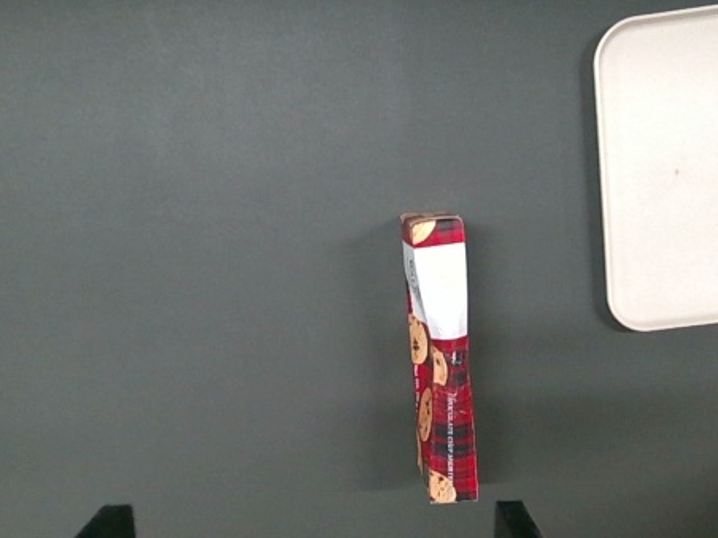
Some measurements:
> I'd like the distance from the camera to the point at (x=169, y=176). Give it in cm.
Around 55.4 cm
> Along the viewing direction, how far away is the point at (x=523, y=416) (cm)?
Around 57.3 cm
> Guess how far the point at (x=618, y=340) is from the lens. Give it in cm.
Around 56.0 cm
